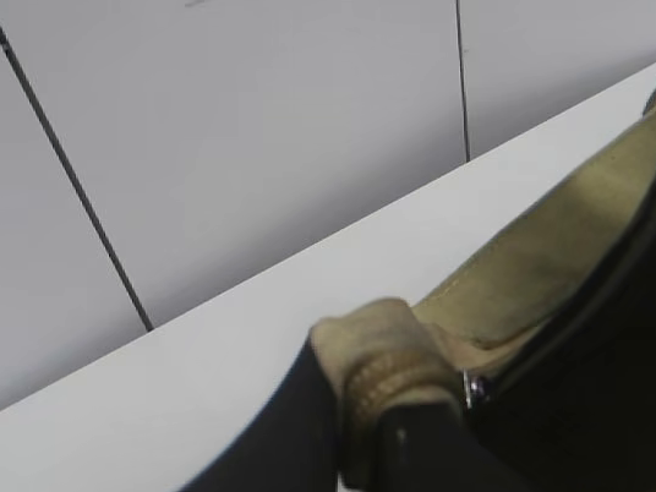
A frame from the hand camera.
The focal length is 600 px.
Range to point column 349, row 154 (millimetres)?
~576 millimetres

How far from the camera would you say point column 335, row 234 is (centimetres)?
~55.1 centimetres

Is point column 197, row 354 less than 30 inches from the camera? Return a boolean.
true

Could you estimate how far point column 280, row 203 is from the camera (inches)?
~21.9 inches

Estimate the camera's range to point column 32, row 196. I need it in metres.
~0.428 metres

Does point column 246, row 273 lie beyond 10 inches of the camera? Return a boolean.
true

